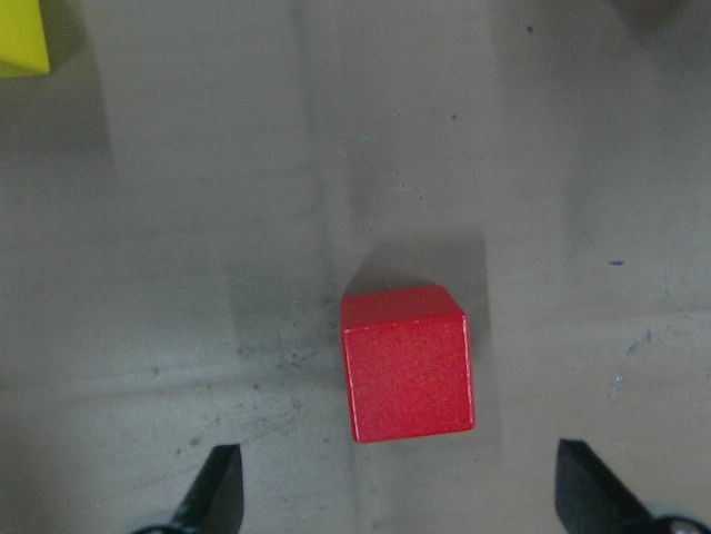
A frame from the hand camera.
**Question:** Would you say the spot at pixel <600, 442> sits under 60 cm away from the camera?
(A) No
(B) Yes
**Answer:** B

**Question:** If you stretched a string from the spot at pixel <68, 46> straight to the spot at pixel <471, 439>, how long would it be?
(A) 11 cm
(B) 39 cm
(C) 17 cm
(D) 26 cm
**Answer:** D

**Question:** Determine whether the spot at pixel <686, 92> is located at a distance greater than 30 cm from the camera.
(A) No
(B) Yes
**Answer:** A

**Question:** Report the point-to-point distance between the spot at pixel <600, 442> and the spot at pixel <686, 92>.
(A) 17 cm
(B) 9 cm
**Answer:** A

